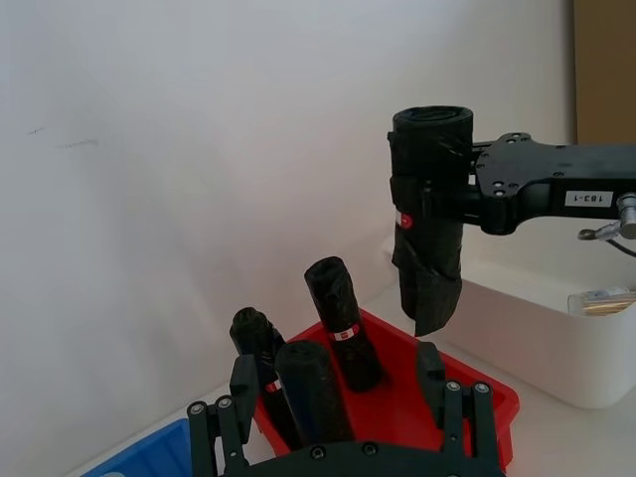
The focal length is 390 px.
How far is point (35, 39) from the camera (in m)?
0.381
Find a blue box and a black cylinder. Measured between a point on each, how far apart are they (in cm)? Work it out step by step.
Blue box: pixel (162, 454), depth ~ 38.3 cm
Black cylinder: pixel (328, 278), depth ~ 39.3 cm
Offset across the image ~ 23.8 cm
Depth offset = 39.3 - 38.3 = 1.0 cm
Straight-line distance = sqrt(offset across the image**2 + depth offset**2) = sqrt(23.8**2 + 1.0**2) = 23.8 cm
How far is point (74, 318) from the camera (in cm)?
44.1
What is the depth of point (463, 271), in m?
0.618
